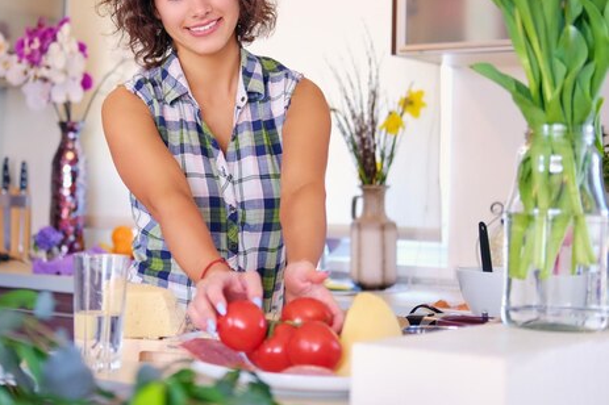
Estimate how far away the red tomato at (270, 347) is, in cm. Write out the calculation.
Edge pixels: (278, 323), (278, 372)
True size ≈ 5.0 cm
Size in pixels = 372 - 323 = 49 px
Focal length ≈ 1140 px
Distance from the camera = focal length * true size / size in pixels = 1140 * 5.0 / 49 = 116.3 cm
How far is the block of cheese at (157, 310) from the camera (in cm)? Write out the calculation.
Edge pixels: (124, 310), (185, 310)
True size ≈ 8.4 cm
Size in pixels = 185 - 124 = 61 px
Distance from the camera = focal length * true size / size in pixels = 1140 * 8.4 / 61 = 157.0 cm
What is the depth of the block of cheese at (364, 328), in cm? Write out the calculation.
Edge pixels: (336, 373), (400, 325)
True size ≈ 8.3 cm
Size in pixels = sqrt((400 - 336)^2 + (373 - 325)^2) = 80 px
Distance from the camera = focal length * true size / size in pixels = 1140 * 8.3 / 80 = 118.3 cm
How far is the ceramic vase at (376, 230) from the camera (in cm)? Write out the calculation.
Edge pixels: (375, 184), (373, 289)
True size ≈ 32.3 cm
Size in pixels = sqrt((375 - 373)^2 + (289 - 184)^2) = 105 px
Distance from the camera = focal length * true size / size in pixels = 1140 * 32.3 / 105 = 350.7 cm
